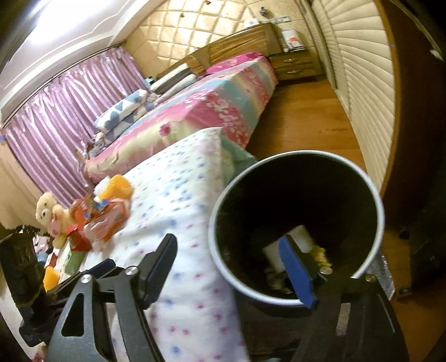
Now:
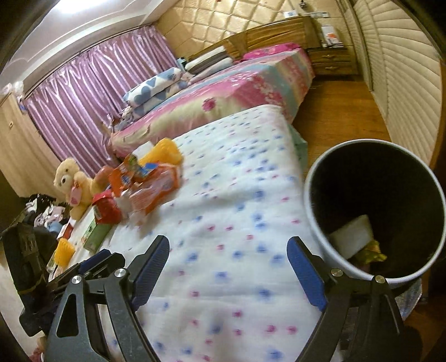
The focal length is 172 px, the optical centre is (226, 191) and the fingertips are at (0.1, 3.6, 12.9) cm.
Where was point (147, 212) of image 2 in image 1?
[106, 240]
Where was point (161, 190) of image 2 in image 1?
[114, 221]
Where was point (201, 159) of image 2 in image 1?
[144, 191]
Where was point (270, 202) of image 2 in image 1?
[180, 229]
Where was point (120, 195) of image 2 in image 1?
[83, 229]
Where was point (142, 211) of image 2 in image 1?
[101, 240]
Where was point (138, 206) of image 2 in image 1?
[97, 236]
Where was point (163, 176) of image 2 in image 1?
[114, 210]
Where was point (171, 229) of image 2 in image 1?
[122, 253]
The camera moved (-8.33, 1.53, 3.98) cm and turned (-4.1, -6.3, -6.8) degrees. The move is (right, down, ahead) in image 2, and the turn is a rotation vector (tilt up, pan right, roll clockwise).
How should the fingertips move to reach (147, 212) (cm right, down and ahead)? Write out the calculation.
Same point in image 1: (106, 240)
Lens distortion: too large to triangulate
Estimated depth: about 24.2 cm
Right of the camera: about -12.0 cm
Down from the camera: about 3.2 cm
From the fingertips = (right, down, depth) - fingertips = (-12.0, 3.2, 24.2) - (0.1, 3.6, 12.9) = (-12.1, -0.4, 11.3) cm
Would closing now pinch that exact spot? no
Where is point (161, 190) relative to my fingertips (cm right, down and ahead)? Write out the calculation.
Same point in image 1: (114, 221)
Lens distortion: too large to triangulate
Estimated depth: about 25.4 cm
Right of the camera: about -10.0 cm
Down from the camera: about -0.2 cm
From the fingertips = (right, down, depth) - fingertips = (-10.0, -0.2, 25.4) - (0.1, 3.6, 12.9) = (-10.1, -3.8, 12.5) cm
Would closing now pinch that exact spot? no
